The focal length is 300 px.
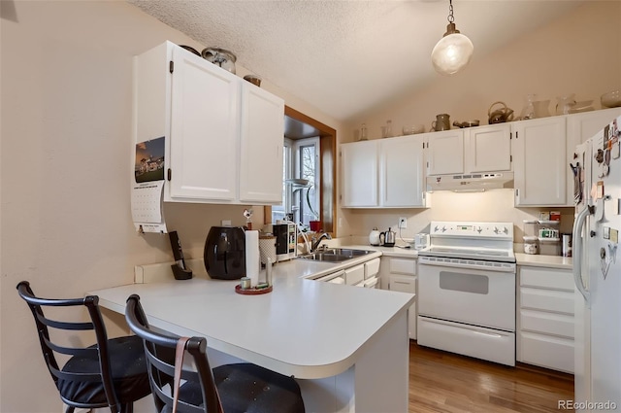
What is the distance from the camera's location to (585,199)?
156 cm

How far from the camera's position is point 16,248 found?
1215 mm

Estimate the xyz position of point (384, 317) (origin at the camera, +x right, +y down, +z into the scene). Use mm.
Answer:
(270, 403, 1077)

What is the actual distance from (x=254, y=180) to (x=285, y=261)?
0.82 meters

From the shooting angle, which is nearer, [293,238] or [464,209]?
[293,238]

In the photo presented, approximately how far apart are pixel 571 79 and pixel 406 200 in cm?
184

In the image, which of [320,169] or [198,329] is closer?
[198,329]

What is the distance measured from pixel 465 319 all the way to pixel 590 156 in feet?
5.36

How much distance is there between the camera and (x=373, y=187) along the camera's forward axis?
11.1 ft

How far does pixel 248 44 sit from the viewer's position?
6.82 ft

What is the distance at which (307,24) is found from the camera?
6.82ft

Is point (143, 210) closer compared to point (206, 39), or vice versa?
point (143, 210)

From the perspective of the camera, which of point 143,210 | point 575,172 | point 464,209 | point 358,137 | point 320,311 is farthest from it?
point 358,137

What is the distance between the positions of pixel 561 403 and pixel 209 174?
2669 mm

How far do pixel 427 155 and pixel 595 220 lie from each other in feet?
6.06

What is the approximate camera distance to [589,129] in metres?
2.38

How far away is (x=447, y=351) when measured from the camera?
265 cm

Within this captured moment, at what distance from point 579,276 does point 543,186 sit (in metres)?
1.38

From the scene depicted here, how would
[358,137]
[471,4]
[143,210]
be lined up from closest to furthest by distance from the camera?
[143,210], [471,4], [358,137]

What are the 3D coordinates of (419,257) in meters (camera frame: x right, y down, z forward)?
(1.04, 0.48, 2.81)

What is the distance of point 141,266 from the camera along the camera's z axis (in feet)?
5.25

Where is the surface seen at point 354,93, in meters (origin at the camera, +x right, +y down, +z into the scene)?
(0.47, -1.20, 3.15)

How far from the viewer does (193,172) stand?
1.51m
